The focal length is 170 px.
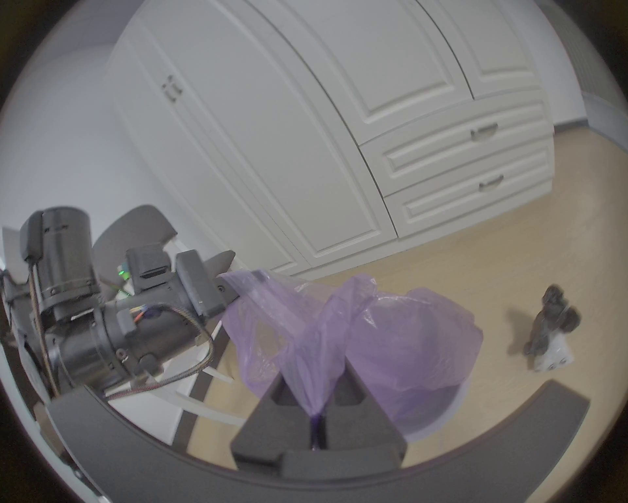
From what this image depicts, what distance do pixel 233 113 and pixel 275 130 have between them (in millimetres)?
160

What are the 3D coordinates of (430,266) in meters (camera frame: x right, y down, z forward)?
(0.416, 0.049, 0.528)

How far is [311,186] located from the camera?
0.548 metres

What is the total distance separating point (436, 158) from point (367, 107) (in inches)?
9.96

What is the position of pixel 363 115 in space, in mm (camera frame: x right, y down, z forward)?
(137, -380, 381)

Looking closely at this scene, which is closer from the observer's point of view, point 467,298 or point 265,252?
point 467,298

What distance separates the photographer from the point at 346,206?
1.878ft

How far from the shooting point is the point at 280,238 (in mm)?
714

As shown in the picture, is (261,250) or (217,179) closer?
(217,179)

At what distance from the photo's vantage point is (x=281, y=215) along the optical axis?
0.640 metres

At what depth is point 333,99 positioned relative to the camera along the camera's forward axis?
36.5cm

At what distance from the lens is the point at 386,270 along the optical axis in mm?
644

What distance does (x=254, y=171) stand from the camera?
1.777 feet

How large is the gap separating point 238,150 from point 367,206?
0.484m

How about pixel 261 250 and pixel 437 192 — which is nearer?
pixel 437 192

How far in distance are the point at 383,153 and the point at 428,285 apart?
43.6 centimetres

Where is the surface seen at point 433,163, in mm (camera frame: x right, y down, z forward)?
(364, -271, 413)

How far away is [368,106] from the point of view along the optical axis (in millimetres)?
363

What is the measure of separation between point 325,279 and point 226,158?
2.183ft

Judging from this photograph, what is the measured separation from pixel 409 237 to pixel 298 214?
1.429ft

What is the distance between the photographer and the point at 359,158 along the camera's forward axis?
461mm

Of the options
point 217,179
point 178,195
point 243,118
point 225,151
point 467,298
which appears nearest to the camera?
point 467,298

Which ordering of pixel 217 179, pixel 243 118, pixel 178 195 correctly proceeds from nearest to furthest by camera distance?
1. pixel 243 118
2. pixel 217 179
3. pixel 178 195
